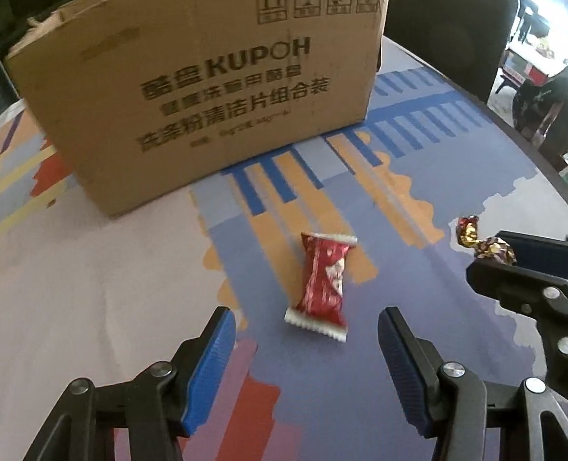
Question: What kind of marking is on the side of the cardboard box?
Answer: Dark printed lettering

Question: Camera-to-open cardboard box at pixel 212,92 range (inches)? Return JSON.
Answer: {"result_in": 6.3}

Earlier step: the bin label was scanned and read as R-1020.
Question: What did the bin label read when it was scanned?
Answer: R-1020

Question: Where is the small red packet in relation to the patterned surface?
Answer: The small red packet is lying on the patterned surface.

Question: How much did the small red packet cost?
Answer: Can't tell from the photo

